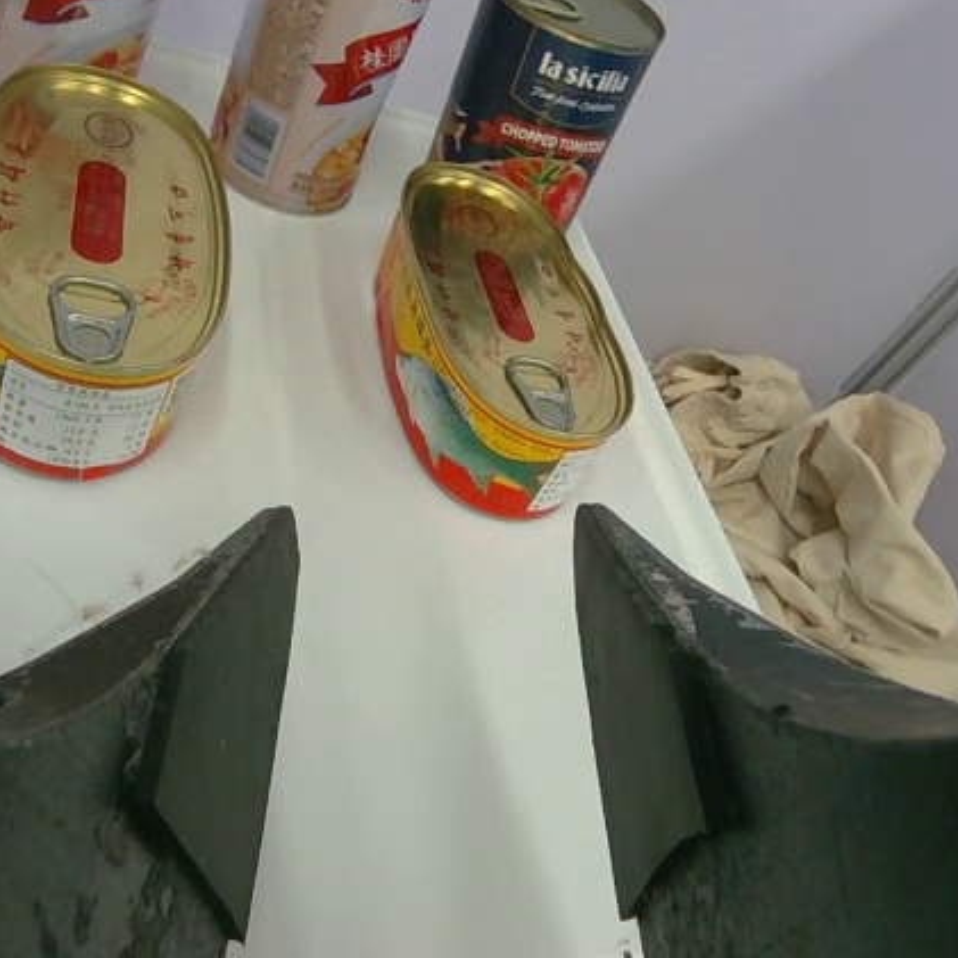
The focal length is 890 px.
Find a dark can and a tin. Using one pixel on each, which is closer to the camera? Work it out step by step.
Dark can: at (560, 46), depth ≈ 33.0 cm
Tin: at (92, 285), depth ≈ 23.2 cm
Comparison: 23.2 < 33.0
Answer: tin
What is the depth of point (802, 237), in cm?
78.6
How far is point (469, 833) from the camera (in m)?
0.208
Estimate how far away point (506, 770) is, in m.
0.224
